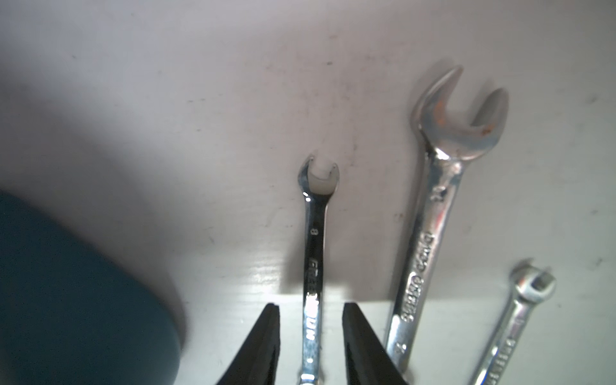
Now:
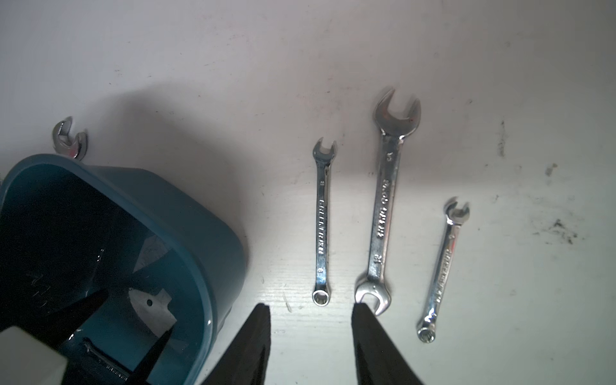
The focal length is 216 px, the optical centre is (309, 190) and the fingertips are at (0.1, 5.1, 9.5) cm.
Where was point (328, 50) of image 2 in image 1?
out of view
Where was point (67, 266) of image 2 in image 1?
out of view
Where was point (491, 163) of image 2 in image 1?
[603, 209]
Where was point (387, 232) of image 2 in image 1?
[419, 312]
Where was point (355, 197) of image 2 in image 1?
[369, 251]
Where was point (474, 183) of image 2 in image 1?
[568, 239]
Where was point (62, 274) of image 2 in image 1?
out of view
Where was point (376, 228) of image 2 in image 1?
[402, 304]
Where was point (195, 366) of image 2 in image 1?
out of view
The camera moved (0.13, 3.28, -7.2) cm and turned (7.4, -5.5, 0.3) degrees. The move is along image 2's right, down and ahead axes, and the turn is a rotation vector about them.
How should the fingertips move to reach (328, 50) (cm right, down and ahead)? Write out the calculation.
In image 1: out of view, so can't triangulate
Depth ≈ 15.4 cm
Right of the camera ≈ 1.4 cm
Down from the camera ≈ -9.3 cm
From the fingertips = (right, down, depth) - fingertips = (1.4, -9.3, 15.4) - (0.1, 5.1, 9.5) = (1.3, -14.4, 5.9) cm
Would closing now pinch that exact spot? no
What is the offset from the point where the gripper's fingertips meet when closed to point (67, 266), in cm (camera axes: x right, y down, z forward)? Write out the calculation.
In image 1: out of view, so can't triangulate
Depth ≈ 18.9 cm
Right of the camera ≈ -21.3 cm
Down from the camera ≈ 6.3 cm
From the fingertips = (right, down, depth) - fingertips = (-21.3, 6.3, 18.9) - (0.1, 5.1, 9.5) = (-21.4, 1.2, 9.4) cm
Would closing now pinch that exact spot? no
